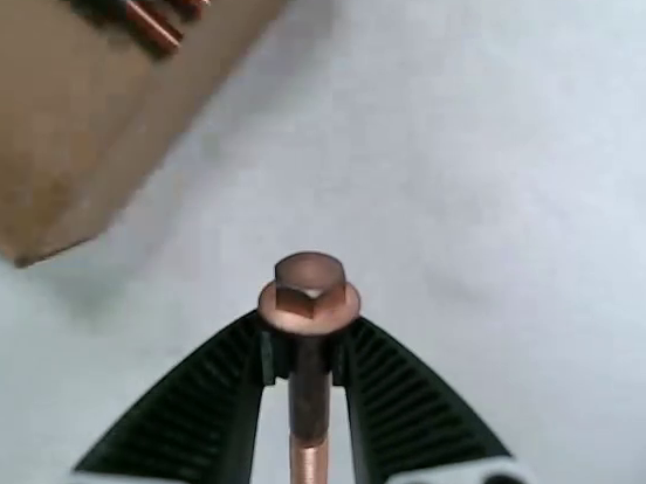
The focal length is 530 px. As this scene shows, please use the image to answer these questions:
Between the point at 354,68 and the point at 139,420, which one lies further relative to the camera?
the point at 354,68

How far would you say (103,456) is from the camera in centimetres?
8.3

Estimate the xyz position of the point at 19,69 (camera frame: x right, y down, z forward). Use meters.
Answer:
(-0.115, -0.065, 0.203)

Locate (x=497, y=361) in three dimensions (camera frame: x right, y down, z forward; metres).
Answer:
(0.069, 0.047, 0.206)

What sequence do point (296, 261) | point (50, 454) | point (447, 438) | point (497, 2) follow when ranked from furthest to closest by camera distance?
point (50, 454), point (497, 2), point (296, 261), point (447, 438)

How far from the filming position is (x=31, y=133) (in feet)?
0.686

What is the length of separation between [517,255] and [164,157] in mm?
140

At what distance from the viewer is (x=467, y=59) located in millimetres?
185

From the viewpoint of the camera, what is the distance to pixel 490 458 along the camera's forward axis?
0.265 feet

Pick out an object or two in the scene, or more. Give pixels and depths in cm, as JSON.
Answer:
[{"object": "white bench", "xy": [520, 138], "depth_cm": 18.8}, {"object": "cardboard box", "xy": [53, 138], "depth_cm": 20.8}, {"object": "copper bolt", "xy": [308, 298], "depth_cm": 11.6}]

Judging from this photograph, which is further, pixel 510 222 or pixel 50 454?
pixel 50 454

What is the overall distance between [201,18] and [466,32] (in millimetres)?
93

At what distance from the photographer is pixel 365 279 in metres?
0.206

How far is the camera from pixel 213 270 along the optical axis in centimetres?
21.4

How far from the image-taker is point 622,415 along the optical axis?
0.667ft

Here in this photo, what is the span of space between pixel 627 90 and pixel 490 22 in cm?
5.3

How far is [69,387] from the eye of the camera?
9.18 inches

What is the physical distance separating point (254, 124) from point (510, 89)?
93mm
